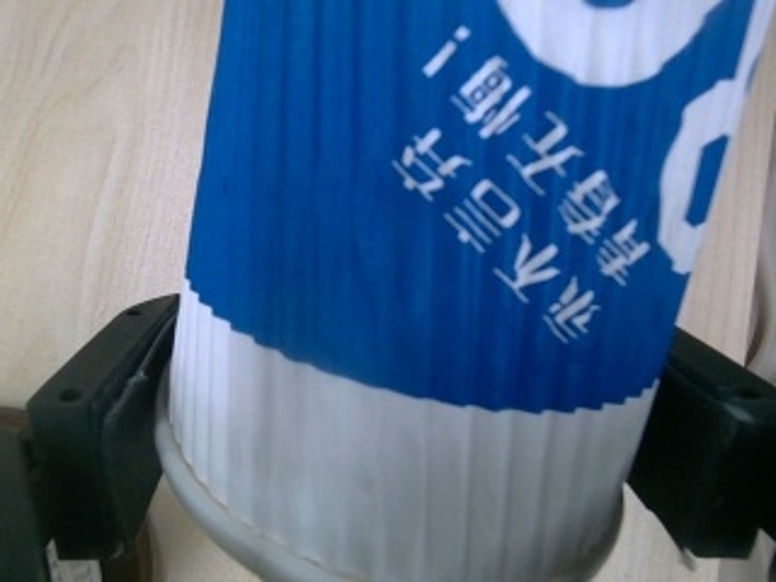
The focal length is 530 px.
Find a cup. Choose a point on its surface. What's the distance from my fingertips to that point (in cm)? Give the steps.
Where the fingertips would meet: pixel (375, 326), depth ≈ 11.4 cm
Cup: pixel (447, 243), depth ≈ 4.7 cm
Ahead = object depth - fingertip depth = 4.7 - 11.4 = -6.7 cm
Right of the fingertips ≈ 0.1 cm
Down from the fingertips ≈ -1.2 cm
Straight-line distance = √(ahead² + right² + down²) = √((-6.7)² + 0.1² + (-1.2)²) = 6.8 cm
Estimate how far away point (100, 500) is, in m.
0.065
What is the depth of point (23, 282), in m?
0.178
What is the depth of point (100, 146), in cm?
18.3
